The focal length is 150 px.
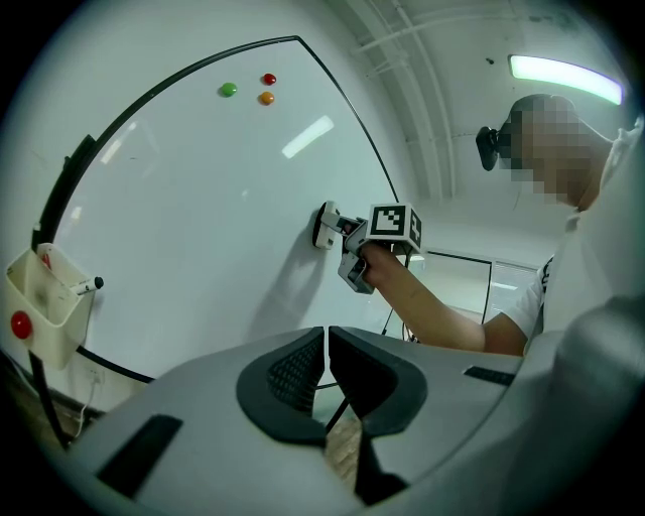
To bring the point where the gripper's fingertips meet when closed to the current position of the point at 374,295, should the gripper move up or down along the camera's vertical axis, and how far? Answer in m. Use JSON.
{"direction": "down", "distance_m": 0.126}

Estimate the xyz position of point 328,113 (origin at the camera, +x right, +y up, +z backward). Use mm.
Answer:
(6, 396, -332)

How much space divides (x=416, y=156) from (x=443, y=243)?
1.386 meters

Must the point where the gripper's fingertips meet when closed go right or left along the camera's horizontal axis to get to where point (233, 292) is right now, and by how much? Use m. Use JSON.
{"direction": "left", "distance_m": 0.180}

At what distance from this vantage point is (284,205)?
0.992 feet

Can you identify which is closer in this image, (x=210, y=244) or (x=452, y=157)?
(x=210, y=244)

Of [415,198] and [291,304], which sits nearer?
[291,304]

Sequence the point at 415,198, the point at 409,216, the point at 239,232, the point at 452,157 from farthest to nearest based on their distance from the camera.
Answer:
the point at 415,198
the point at 452,157
the point at 239,232
the point at 409,216

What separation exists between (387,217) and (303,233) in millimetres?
191

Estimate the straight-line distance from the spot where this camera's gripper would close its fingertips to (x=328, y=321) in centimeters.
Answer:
37.2

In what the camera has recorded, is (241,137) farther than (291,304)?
No

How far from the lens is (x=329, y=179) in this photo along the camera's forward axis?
375mm

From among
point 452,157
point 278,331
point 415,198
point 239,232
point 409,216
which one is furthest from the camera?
point 415,198

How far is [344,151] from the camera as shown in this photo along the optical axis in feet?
1.304

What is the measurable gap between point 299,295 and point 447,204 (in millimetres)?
2917

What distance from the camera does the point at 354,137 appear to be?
416 millimetres

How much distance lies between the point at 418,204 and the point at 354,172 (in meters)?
2.566

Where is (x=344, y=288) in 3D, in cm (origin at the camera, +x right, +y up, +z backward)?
(5.9, -10.7, -47.9)

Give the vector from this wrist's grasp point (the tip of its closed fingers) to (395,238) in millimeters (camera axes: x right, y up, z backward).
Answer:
(93, 78, -99)

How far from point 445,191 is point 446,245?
994 mm

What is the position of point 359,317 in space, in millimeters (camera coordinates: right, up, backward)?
(135, -253, -582)

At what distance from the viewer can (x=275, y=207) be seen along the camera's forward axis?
290 millimetres

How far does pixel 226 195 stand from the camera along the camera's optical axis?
223mm

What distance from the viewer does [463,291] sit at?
6.824 ft

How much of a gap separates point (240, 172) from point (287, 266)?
20.9 cm

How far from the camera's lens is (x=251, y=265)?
27.3 cm

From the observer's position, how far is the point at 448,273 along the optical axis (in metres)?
2.251
